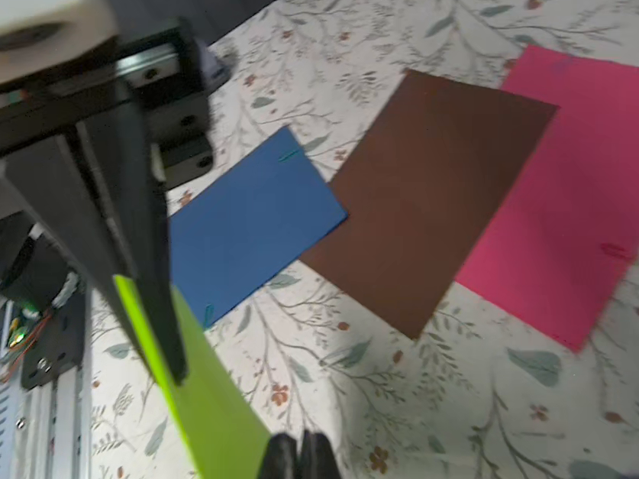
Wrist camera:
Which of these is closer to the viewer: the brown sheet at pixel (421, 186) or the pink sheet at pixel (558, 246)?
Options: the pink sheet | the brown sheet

the pink sheet

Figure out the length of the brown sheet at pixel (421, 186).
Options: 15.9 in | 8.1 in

8.1 in

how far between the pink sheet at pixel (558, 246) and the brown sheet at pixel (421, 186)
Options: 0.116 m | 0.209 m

0.116 m

